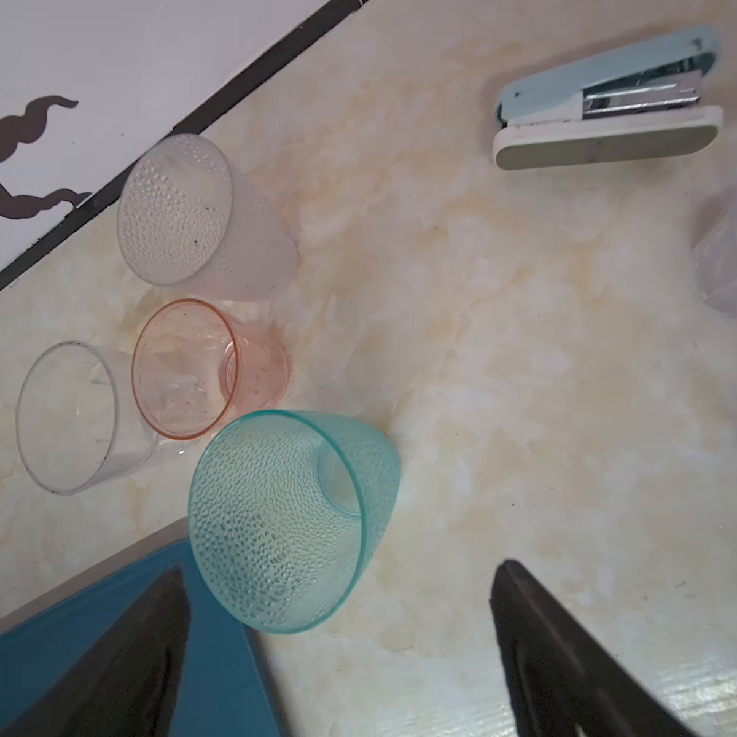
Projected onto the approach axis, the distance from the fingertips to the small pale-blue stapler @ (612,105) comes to 18.1 cm.
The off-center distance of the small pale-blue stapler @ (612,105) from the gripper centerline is 14.4 cm right.
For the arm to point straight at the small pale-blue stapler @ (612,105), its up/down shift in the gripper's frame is 9.7 cm up.
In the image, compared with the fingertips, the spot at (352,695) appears lower.
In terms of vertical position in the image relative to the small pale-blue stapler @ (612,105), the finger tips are further down.
